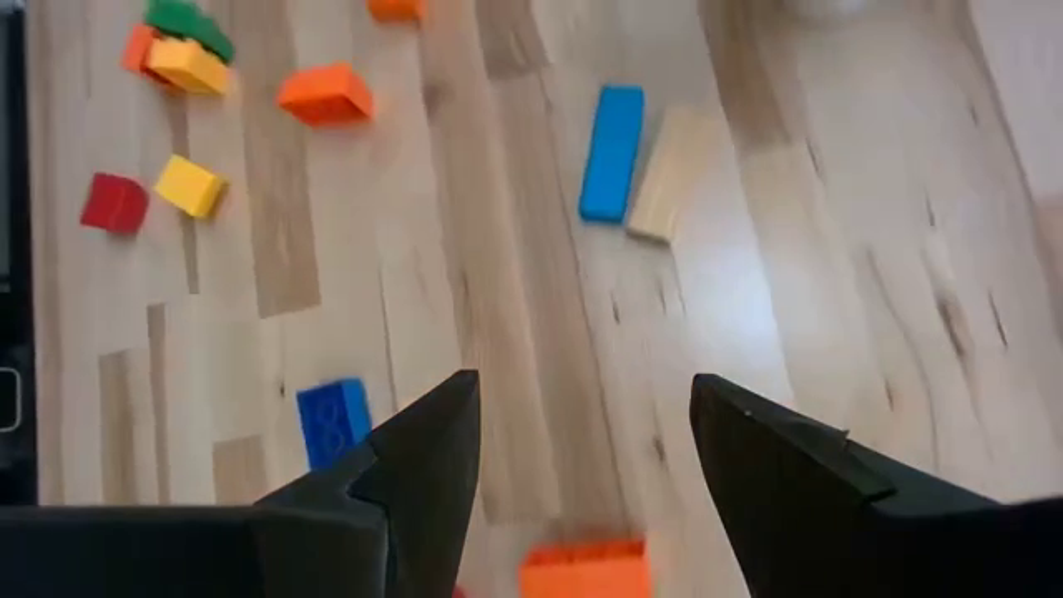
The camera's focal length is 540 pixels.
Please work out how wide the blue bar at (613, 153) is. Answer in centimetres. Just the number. 2.8
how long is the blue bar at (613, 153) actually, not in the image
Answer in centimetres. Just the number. 8.0
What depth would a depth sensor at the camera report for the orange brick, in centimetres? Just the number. 25.9
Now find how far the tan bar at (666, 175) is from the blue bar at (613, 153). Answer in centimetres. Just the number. 3.3
